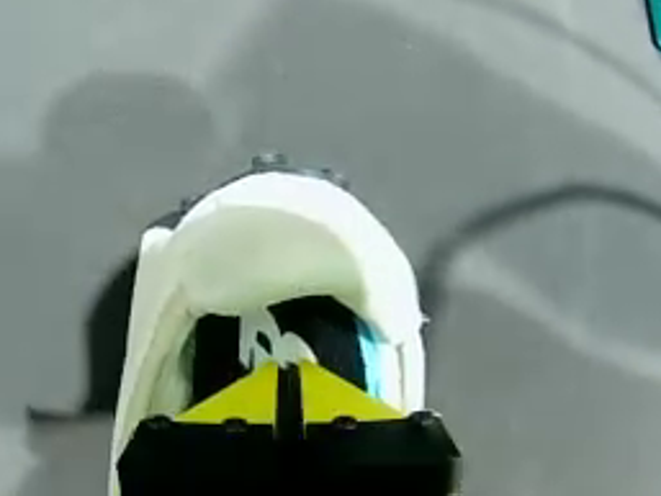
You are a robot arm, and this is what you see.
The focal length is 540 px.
Query: Between pixel (16, 188) and pixel (559, 343), which is nearer the lens?
Result: pixel (16, 188)
Query: Tell me which of pixel (582, 456) and pixel (111, 60) sits nearer to the lens.
Result: pixel (111, 60)
Query: Estimate the distance that separates pixel (196, 142) and pixel (153, 186). I need it in cm. Digits only.
Result: 2.5
Query: How far into the scene is pixel (196, 142), counting from the camera, in cm? Digits only.
Result: 21.1
Query: Next: pixel (466, 150) or pixel (153, 186), which is closer to the camera?
Result: pixel (153, 186)
Query: For the log: distance between pixel (559, 343) and pixel (16, 188), in cm? Digits only.
Result: 25.5
Query: Find the distance between pixel (582, 456) and pixel (111, 60). I need it in cm. Digits only.
Result: 29.9
